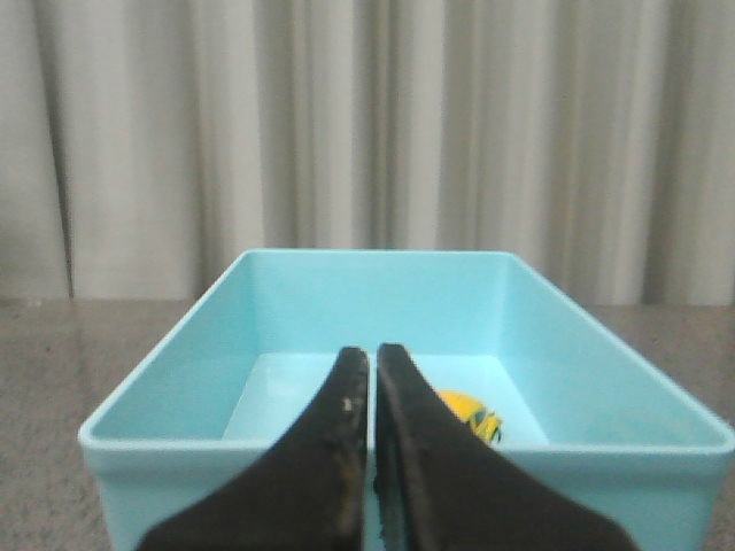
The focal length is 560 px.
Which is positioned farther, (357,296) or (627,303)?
(627,303)

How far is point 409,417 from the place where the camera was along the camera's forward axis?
8.1 cm

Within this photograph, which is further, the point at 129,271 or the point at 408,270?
the point at 129,271

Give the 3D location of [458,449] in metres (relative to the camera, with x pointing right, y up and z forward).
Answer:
(0.012, -0.025, 0.072)

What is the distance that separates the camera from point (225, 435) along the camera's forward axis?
0.39 metres

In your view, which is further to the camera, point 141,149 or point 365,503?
point 141,149

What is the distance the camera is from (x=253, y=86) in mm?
644

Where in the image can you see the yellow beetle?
[469,413]

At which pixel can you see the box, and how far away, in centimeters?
(288, 299), 50.6 centimeters

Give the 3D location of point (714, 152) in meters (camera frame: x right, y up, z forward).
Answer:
(0.416, 0.121, 0.687)

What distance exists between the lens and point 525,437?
0.39 metres

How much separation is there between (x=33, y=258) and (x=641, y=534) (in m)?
0.68

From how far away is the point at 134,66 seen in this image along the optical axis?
62.4 cm

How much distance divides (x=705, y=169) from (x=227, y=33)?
588mm

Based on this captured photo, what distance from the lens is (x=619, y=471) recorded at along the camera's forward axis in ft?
0.67

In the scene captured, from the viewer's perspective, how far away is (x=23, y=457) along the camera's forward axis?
1.216 ft

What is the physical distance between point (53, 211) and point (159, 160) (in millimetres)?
138

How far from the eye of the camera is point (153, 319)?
0.61 m

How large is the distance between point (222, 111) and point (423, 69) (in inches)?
9.47
